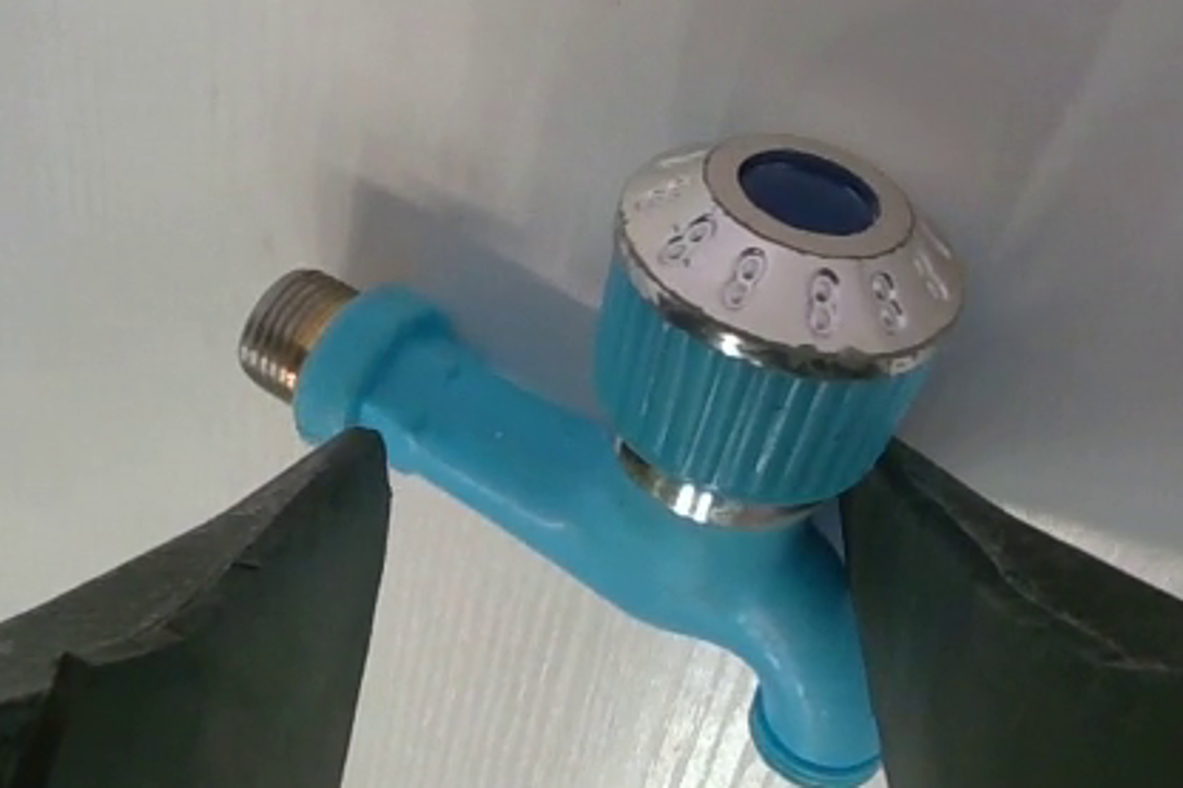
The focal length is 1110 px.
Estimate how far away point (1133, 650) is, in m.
0.078
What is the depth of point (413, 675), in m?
0.216
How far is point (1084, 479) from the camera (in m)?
0.140
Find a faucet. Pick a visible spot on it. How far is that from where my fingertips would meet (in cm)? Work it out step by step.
Where the fingertips would meet: at (611, 452), depth ≈ 14.9 cm
Faucet: at (783, 297), depth ≈ 10.8 cm
Forward = object depth - fingertip depth = 10.8 - 14.9 = -4.1 cm
Right of the fingertips ≈ 1.7 cm
Down from the fingertips ≈ -2.0 cm
Straight-line distance = √(forward² + right² + down²) = √((-4.1)² + 1.7² + (-2.0)²) = 4.9 cm
